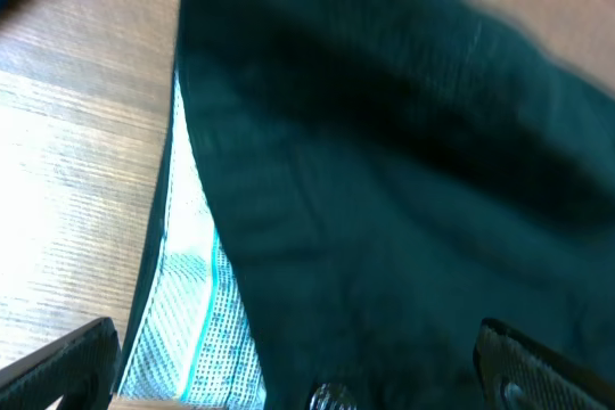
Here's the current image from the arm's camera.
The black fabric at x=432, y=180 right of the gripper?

yes

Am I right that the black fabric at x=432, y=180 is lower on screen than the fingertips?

no

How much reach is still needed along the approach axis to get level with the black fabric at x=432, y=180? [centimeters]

about 12.0 cm

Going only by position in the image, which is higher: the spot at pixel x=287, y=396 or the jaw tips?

the jaw tips

